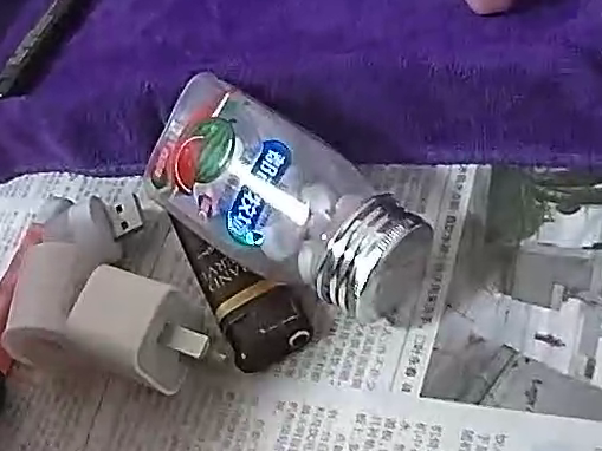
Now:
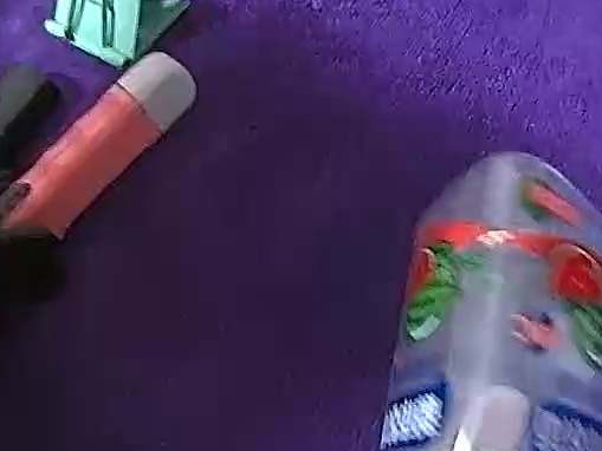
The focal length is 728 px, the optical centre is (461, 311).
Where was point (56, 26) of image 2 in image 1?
out of view
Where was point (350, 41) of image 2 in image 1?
out of view
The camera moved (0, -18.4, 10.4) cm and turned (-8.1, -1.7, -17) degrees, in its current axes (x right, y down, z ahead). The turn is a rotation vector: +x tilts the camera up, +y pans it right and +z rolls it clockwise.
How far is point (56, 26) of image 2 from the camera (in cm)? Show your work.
In image 1: out of view, so can't triangulate
Depth ≈ 17.6 cm
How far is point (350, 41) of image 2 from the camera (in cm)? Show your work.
In image 1: out of view, so can't triangulate
Depth ≈ 16.7 cm
